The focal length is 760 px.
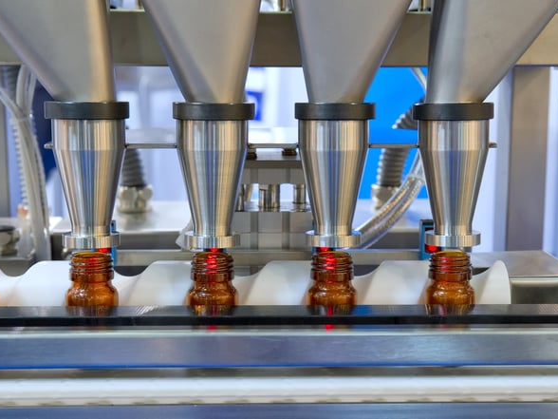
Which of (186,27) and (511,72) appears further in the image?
(511,72)

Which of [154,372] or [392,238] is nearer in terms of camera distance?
[154,372]

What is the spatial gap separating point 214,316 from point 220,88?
0.16 m

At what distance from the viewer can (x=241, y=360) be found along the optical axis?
1.70ft

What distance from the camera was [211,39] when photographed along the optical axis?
0.51 meters

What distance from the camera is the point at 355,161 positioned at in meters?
0.55

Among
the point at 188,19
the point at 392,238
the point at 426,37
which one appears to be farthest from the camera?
the point at 392,238

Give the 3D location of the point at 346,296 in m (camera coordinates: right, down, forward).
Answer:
(0.05, 0.07, 0.58)

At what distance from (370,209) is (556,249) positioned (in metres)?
1.58

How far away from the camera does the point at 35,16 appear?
505 mm

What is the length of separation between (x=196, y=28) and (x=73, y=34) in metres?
0.08

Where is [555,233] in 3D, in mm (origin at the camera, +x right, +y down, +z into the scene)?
(957, 82, 2608)

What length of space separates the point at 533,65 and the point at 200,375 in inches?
16.5

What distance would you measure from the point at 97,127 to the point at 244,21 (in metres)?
0.13

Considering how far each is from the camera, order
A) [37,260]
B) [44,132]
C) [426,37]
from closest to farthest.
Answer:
[426,37] → [37,260] → [44,132]

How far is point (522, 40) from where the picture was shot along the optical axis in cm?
53

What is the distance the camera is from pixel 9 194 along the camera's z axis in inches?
47.7

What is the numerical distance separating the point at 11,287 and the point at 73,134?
0.54 ft

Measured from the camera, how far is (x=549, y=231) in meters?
2.65

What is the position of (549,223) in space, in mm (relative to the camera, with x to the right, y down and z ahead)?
(950, 50, 2646)

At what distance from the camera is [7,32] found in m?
0.52

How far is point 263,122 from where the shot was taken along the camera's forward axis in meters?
3.48

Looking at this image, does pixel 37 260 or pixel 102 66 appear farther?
pixel 37 260
